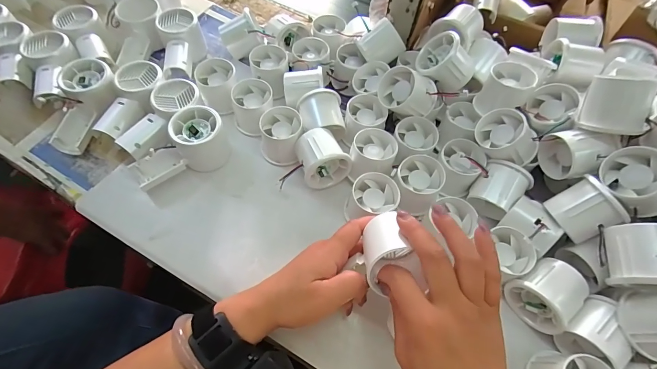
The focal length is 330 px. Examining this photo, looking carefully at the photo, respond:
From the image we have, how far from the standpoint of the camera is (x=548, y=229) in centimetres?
33.8

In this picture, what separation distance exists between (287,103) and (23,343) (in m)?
0.485

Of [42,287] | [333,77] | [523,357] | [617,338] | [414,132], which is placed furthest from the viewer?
[42,287]

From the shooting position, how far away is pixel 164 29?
462 mm

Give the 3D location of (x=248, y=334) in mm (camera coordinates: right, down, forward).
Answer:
(-67, 126, 281)

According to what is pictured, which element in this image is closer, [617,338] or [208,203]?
[617,338]

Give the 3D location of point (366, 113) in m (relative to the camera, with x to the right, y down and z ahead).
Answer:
(0.049, -0.090, 0.422)

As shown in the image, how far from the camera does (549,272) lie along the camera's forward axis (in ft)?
1.062

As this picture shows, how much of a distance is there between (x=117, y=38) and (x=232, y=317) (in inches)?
18.78

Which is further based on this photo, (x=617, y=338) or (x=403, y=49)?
(x=403, y=49)

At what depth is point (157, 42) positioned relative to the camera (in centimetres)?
50.0

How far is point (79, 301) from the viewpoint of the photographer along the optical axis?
53.5 cm

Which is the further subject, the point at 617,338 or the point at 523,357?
the point at 523,357

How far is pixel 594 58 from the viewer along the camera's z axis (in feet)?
1.355

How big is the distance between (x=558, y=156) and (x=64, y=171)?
1.883 ft

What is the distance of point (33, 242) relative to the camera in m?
0.640

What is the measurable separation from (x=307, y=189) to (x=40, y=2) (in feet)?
1.857

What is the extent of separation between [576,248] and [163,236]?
437mm

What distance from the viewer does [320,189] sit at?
404mm

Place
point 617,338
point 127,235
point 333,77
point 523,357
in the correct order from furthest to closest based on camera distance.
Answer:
point 333,77, point 127,235, point 523,357, point 617,338

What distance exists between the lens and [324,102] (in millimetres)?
417

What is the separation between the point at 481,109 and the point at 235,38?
1.121 feet

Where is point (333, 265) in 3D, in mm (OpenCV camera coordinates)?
(4, 71, 293)
